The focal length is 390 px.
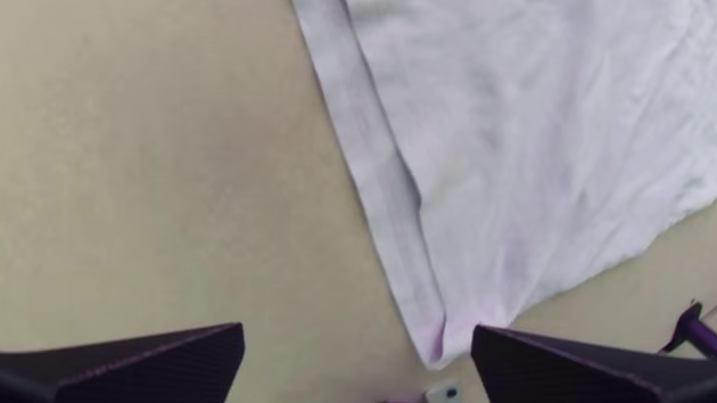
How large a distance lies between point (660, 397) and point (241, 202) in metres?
0.174

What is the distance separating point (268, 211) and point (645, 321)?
0.337m

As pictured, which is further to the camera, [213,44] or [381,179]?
[381,179]

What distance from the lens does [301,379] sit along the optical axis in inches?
8.57

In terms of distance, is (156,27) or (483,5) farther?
(483,5)

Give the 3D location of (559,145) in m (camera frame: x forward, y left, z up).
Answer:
(0.201, -0.114, 0.034)

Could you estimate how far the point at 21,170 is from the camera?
149 millimetres

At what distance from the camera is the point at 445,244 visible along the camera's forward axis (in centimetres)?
20.6

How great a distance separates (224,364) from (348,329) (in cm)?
12.8

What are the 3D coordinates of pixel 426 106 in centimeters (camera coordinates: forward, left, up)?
(18.2, -3.2, 4.6)

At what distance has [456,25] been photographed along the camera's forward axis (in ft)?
0.566

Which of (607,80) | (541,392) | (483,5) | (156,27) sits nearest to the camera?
(541,392)

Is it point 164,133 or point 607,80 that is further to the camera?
point 607,80

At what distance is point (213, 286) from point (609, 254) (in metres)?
0.252

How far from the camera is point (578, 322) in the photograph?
0.253 meters

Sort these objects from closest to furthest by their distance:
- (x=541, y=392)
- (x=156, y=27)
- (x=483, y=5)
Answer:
(x=541, y=392), (x=156, y=27), (x=483, y=5)

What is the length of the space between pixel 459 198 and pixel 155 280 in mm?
164

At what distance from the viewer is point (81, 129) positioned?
6.00 inches

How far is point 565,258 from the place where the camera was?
225mm

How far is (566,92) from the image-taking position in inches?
7.58

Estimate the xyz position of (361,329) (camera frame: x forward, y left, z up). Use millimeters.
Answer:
(214, -2, -72)

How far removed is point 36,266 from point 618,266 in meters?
0.386

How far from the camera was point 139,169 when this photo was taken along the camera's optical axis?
0.165 meters
